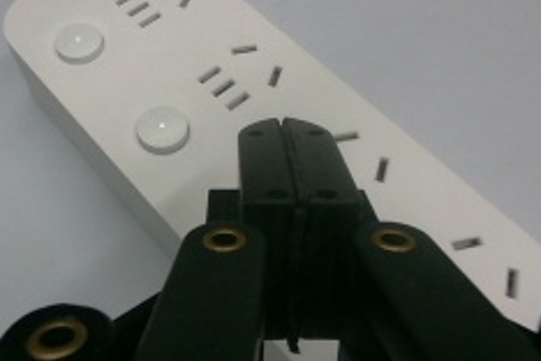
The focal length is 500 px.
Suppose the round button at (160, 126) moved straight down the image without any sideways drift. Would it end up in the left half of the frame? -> Yes
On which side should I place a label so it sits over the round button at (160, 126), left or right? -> Left
